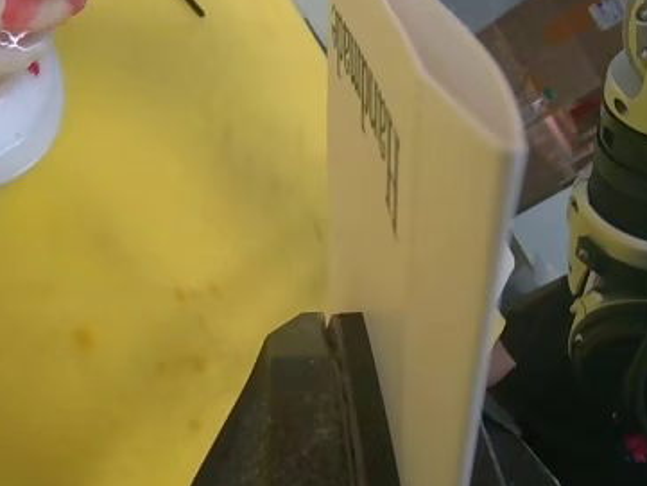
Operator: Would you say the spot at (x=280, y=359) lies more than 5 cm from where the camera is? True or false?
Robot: True
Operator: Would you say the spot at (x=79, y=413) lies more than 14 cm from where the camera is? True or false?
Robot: True
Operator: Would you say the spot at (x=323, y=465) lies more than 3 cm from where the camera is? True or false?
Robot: True
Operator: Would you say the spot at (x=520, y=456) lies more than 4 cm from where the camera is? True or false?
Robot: True
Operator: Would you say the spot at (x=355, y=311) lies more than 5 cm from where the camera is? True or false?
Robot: True
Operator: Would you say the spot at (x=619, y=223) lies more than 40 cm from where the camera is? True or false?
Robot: False
